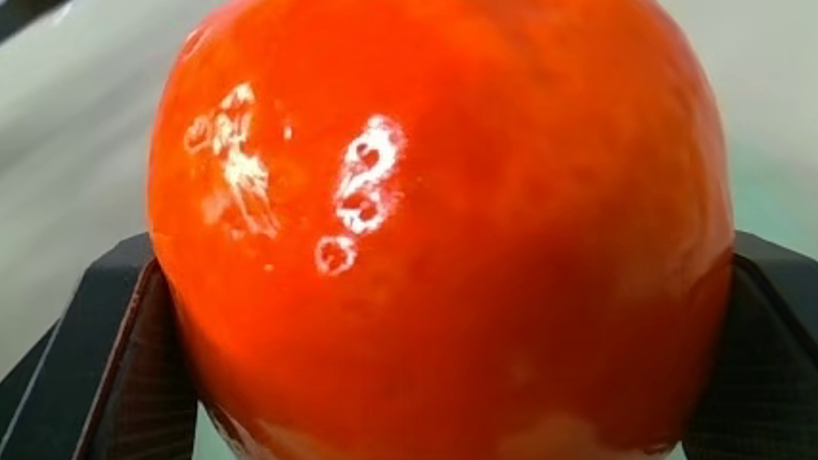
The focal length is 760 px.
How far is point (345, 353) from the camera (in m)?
0.064
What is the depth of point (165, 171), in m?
0.074
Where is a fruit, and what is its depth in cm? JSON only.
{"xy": [439, 194], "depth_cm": 6.0}
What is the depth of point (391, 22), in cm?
6.4
